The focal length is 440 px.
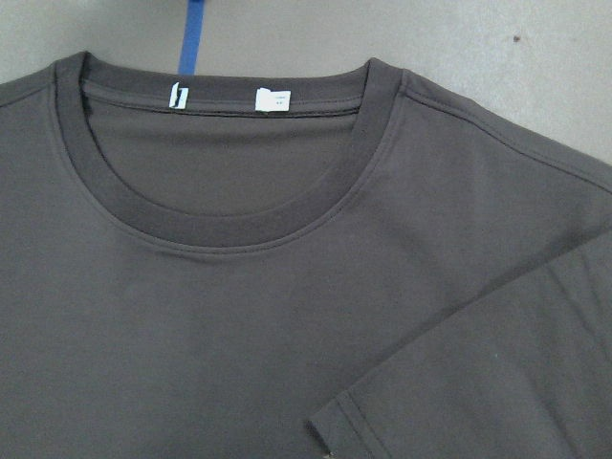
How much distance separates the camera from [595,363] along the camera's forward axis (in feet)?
0.688

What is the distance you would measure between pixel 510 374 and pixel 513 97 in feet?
0.475

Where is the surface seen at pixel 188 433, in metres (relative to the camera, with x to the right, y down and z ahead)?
(-0.058, 0.102, 0.218)

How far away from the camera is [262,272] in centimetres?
23.1

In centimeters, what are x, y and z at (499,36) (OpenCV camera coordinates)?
(10.8, -10.7, 24.7)

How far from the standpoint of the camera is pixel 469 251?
224 millimetres

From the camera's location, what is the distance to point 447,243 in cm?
22.6

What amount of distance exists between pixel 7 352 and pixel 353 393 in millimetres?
182

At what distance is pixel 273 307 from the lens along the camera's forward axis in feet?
0.745

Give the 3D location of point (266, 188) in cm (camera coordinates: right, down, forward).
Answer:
(-2.2, -2.1, 23.9)

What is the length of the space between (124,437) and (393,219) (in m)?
0.175

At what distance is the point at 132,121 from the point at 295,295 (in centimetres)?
13.5

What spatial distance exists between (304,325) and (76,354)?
12.0 centimetres

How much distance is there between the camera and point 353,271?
8.96 inches

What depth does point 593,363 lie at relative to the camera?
0.210 metres

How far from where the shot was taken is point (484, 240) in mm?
224

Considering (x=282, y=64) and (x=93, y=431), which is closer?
(x=93, y=431)

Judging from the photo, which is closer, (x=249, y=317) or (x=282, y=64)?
(x=249, y=317)

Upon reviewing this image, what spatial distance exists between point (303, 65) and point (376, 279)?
12.7cm

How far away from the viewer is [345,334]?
0.728 feet
